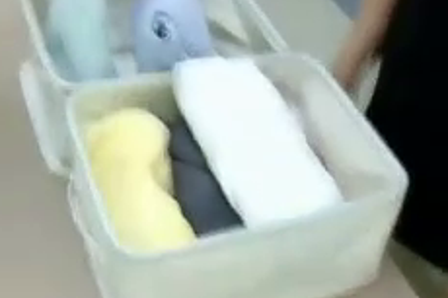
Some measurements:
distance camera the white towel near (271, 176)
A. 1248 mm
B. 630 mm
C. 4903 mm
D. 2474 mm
B

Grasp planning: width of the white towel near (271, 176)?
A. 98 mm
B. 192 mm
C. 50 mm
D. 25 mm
A

